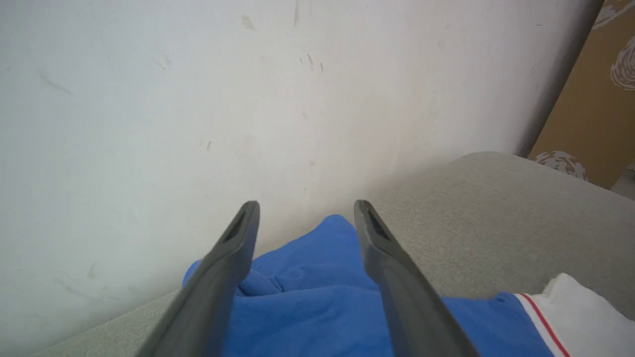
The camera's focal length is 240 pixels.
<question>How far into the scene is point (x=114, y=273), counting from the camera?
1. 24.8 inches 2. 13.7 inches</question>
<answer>2</answer>
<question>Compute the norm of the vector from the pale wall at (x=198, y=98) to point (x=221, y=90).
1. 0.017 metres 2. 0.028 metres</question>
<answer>2</answer>
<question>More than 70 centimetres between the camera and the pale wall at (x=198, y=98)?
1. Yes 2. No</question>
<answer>2</answer>
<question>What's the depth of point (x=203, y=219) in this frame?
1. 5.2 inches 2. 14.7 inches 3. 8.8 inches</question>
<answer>2</answer>
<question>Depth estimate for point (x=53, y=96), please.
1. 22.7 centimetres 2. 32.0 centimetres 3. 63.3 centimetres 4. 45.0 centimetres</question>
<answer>1</answer>
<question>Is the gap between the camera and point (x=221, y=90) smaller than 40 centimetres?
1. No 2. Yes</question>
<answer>2</answer>
